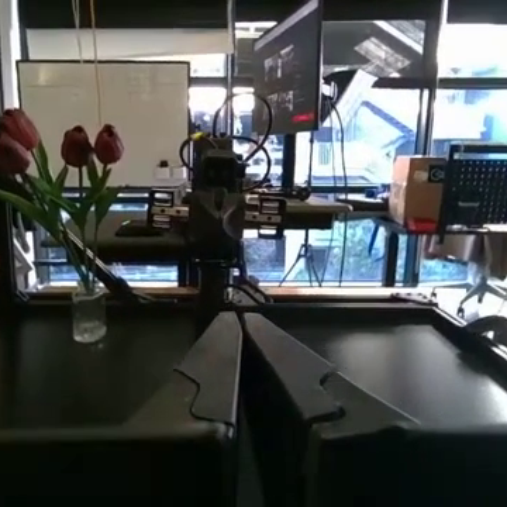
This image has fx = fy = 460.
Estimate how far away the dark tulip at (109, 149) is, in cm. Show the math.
Physical size: about 4.2 cm
Edges: (109, 124), (109, 164)
Size in the image = 164 - 124 = 40 px
Distance from the camera = focal length * physical size / size in the image = 460 * 4.2 / 40 = 48.3 cm
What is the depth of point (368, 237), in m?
3.401
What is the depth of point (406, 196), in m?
2.393
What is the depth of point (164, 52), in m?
3.625
